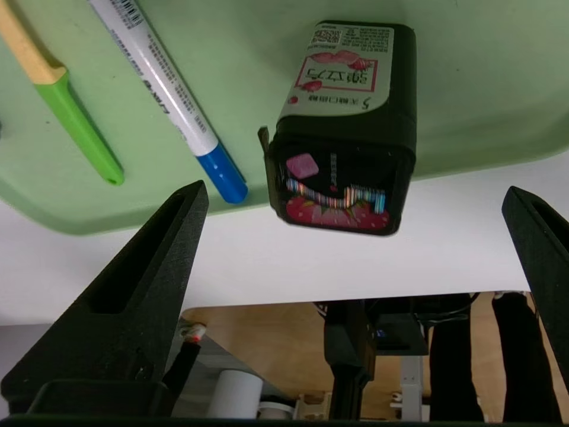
Looking at this photo, what's the depth of point (x=256, y=117)? Tell me briefly. Answer: The camera is 20.4 centimeters from point (x=256, y=117).
How far from the camera would you say point (x=25, y=163) is? Tell me briefly. Answer: 28.3 centimeters.
Of point (x=57, y=116) and point (x=462, y=106), which lies nearer to the camera? Tell me briefly. Answer: Point (x=462, y=106) is closest.
